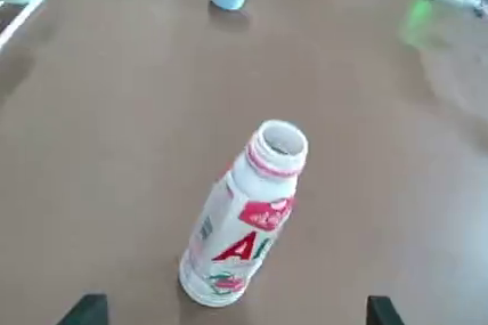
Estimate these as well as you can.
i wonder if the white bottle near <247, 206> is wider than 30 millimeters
Yep.
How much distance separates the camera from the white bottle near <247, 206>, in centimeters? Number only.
31.0
